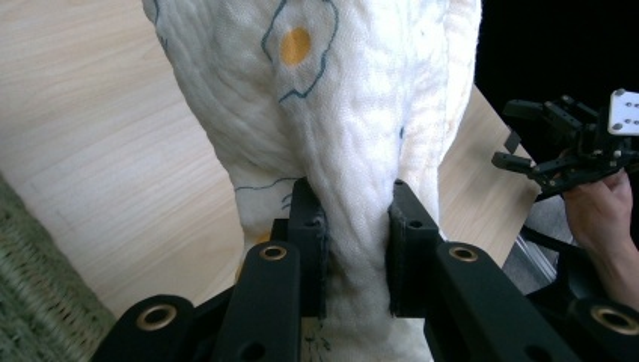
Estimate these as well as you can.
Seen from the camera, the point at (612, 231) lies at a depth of 16.3 inches.
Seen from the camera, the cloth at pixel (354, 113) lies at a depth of 3.1 inches.
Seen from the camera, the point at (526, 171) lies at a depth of 15.3 inches.
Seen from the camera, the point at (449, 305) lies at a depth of 2.5 inches.
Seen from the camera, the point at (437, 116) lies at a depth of 4.0 inches.
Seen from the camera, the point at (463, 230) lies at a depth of 16.0 inches.
